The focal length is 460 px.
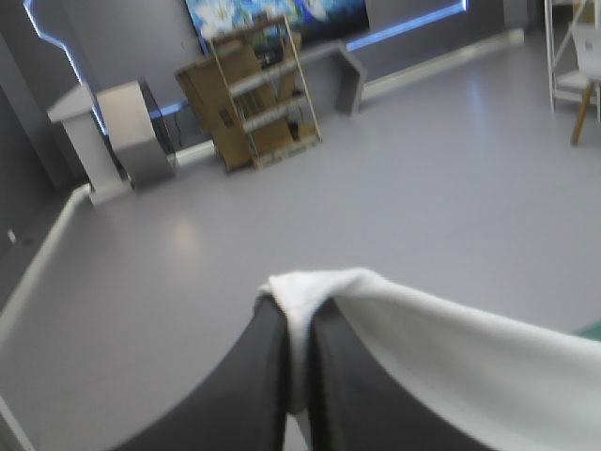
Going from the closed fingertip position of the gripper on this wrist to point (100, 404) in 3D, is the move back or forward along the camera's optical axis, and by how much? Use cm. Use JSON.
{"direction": "forward", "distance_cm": 186.8}

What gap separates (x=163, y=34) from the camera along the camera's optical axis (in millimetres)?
4773

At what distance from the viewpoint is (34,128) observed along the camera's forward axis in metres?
4.899

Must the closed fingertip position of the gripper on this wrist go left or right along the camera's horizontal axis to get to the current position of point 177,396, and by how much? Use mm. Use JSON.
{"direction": "left", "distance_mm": 483}

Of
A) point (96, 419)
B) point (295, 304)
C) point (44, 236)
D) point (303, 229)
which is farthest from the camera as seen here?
point (44, 236)

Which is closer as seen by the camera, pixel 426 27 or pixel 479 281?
pixel 479 281

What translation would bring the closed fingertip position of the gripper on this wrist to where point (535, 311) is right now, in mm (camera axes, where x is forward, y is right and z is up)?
(1590, 870, -367)

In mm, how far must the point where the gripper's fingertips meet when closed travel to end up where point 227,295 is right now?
2388

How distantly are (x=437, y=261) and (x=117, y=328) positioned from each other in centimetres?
167.6

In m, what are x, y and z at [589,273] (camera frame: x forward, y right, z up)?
(1.807, 1.126, -0.276)

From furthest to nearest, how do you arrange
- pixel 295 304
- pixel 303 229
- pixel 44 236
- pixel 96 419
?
1. pixel 44 236
2. pixel 303 229
3. pixel 96 419
4. pixel 295 304

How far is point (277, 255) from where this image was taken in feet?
8.737

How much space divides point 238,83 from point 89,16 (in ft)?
5.805

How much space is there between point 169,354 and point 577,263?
1.784m

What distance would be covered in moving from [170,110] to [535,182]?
3763 mm

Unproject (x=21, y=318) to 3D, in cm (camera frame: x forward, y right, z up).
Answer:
(290.5, -170.5, -71.8)

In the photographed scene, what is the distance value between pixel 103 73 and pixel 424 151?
3422 millimetres

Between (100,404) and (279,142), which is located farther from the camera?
(279,142)

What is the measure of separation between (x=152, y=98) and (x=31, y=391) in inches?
129.35

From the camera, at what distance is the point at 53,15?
4653mm

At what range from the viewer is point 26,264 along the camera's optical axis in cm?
357.7

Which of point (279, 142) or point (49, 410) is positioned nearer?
point (49, 410)

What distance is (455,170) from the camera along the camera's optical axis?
2972mm

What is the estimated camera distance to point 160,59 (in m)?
4.862

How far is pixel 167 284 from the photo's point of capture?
2.743 m

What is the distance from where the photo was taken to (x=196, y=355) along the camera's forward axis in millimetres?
2074

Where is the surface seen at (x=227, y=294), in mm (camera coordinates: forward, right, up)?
(2445, -363, -487)
